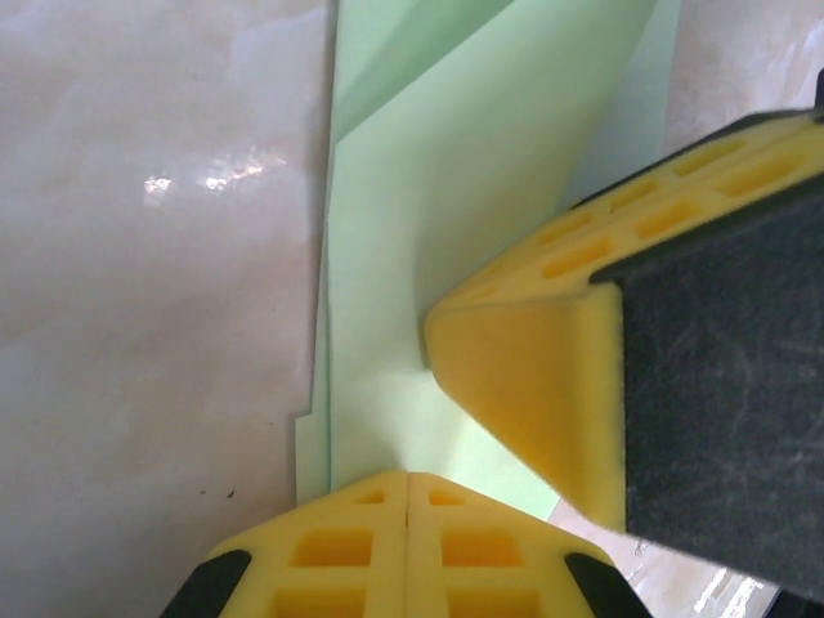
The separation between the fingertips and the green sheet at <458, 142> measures 2.6in.
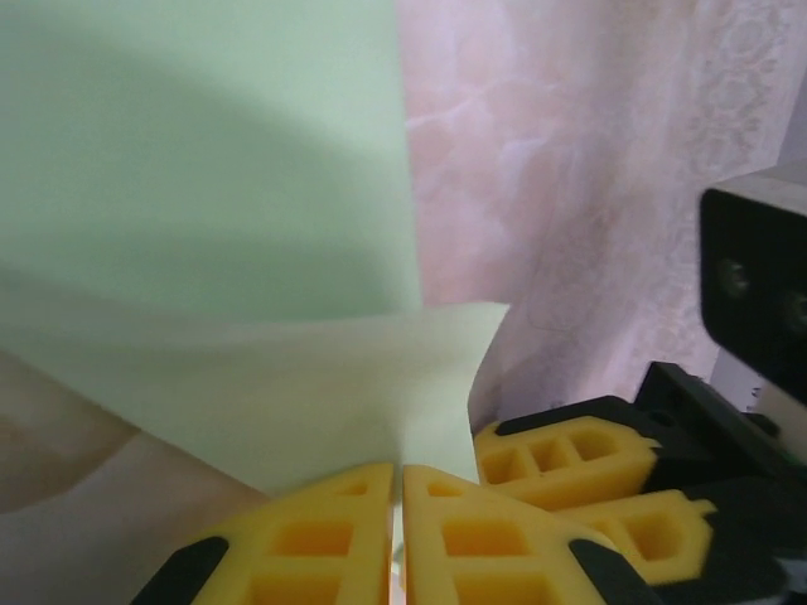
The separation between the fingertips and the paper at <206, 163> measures 2.6in.
